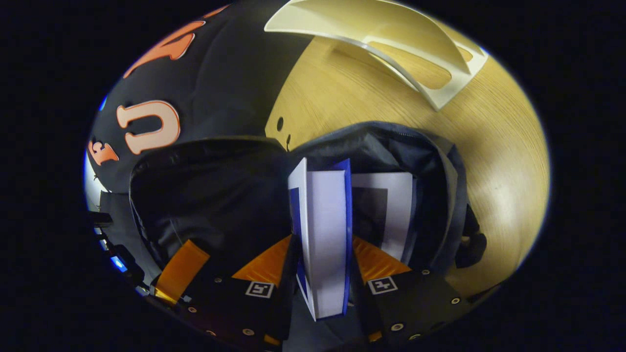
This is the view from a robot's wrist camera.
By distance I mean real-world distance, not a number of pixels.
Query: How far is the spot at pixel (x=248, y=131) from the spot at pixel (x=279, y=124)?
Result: The direct distance between the spot at pixel (x=248, y=131) and the spot at pixel (x=279, y=124) works out to 188 mm.
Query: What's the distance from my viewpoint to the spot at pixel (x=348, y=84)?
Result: The spot at pixel (x=348, y=84) is at a depth of 232 mm.
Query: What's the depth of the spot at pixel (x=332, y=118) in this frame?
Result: Measured from the camera, the spot at pixel (x=332, y=118) is 274 mm away.
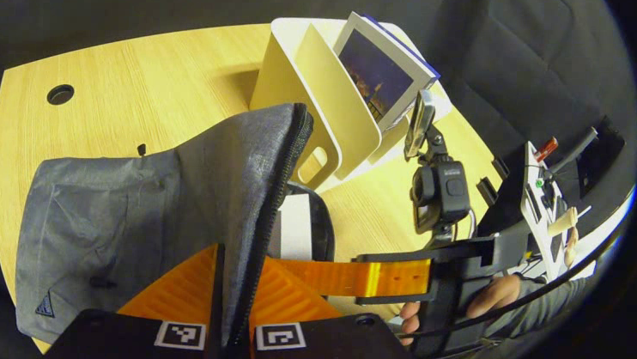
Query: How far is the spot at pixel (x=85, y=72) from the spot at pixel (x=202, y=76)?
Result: The direct distance between the spot at pixel (x=85, y=72) and the spot at pixel (x=202, y=76) works out to 255 mm.
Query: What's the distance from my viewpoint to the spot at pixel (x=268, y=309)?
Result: The spot at pixel (x=268, y=309) is at a depth of 92 mm.
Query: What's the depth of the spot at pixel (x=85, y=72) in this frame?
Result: Measured from the camera, the spot at pixel (x=85, y=72) is 357 mm away.
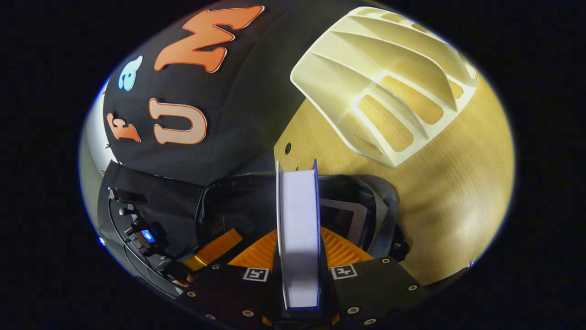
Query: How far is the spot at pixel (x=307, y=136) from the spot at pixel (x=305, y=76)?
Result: The direct distance between the spot at pixel (x=307, y=136) and the spot at pixel (x=305, y=76) works out to 269 mm.
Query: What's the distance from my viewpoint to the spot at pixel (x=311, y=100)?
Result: The spot at pixel (x=311, y=100) is at a depth of 217 mm.
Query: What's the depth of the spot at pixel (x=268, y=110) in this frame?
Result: Measured from the camera, the spot at pixel (x=268, y=110) is 561 mm away.
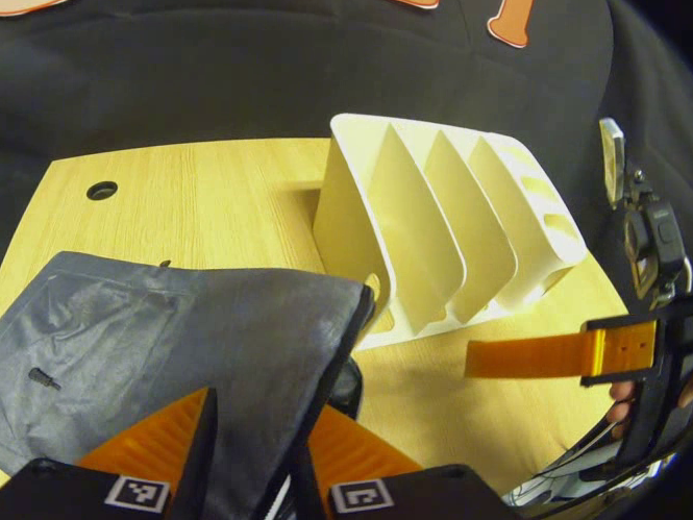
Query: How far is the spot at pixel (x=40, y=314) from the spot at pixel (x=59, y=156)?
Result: The direct distance between the spot at pixel (x=40, y=314) and the spot at pixel (x=59, y=156) works out to 452 mm.
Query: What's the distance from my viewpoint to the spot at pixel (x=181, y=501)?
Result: The spot at pixel (x=181, y=501) is at a depth of 55 mm.
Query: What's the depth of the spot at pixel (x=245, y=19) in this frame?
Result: Measured from the camera, the spot at pixel (x=245, y=19) is 394 mm away.
